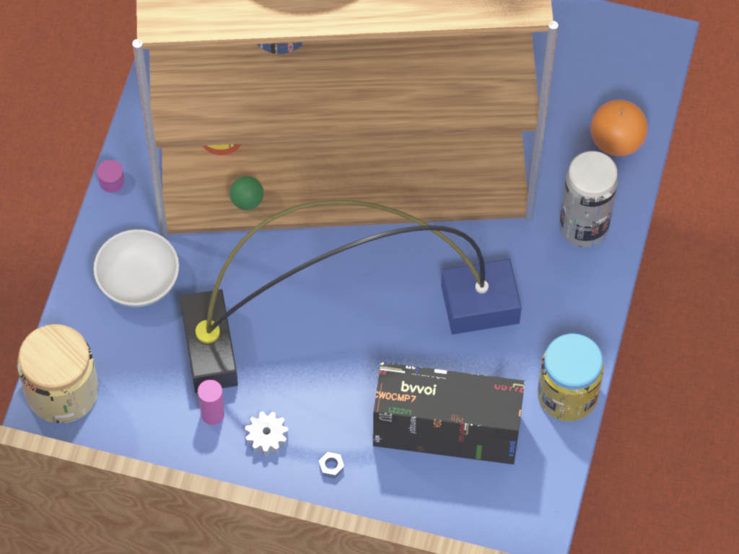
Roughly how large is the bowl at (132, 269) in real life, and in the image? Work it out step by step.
Real size ≈ 10.2 cm
Edge pixels: (97, 281), (176, 254)
Size in pixels = sqrt((176 - 97)^2 + (281 - 254)^2) = 83 px
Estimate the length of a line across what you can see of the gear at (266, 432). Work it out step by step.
Real size ≈ 4.9 cm
Edge pixels: (266, 416), (266, 457)
Size in pixels = 457 - 416 = 41 px
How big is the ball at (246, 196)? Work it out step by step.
Real size ≈ 4.2 cm
Edge pixels: (246, 176), (246, 210)
Size in pixels = 210 - 176 = 34 px
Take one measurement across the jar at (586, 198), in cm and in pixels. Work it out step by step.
Real size ≈ 6.1 cm
Edge pixels: (563, 195), (613, 203)
Size in pixels = sqrt((613 - 563)^2 + (203 - 195)^2) = 51 px
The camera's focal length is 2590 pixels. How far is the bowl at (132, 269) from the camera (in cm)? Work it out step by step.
Distance from the camera = focal length * real size / size in pixels = 2590 * 10.2 / 83 = 318.3 cm
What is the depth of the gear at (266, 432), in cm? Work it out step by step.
Distance from the camera = focal length * real size / size in pixels = 2590 * 4.9 / 41 = 309.5 cm
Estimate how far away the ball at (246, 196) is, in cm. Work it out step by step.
Distance from the camera = focal length * real size / size in pixels = 2590 * 4.2 / 34 = 319.9 cm
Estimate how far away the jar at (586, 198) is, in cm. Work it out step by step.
Distance from the camera = focal length * real size / size in pixels = 2590 * 6.1 / 51 = 309.8 cm
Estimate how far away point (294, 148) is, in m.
3.253
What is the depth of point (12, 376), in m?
4.012
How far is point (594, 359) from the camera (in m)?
3.023
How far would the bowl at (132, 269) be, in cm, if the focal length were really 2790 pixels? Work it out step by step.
Distance from the camera = focal length * real size / size in pixels = 2790 * 10.2 / 83 = 342.9 cm
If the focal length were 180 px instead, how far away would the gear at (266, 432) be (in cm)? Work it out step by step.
Distance from the camera = focal length * real size / size in pixels = 180 * 4.9 / 41 = 21.5 cm
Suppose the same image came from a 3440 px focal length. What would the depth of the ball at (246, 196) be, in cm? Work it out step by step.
Distance from the camera = focal length * real size / size in pixels = 3440 * 4.2 / 34 = 424.9 cm
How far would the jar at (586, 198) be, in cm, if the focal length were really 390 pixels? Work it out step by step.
Distance from the camera = focal length * real size / size in pixels = 390 * 6.1 / 51 = 46.6 cm
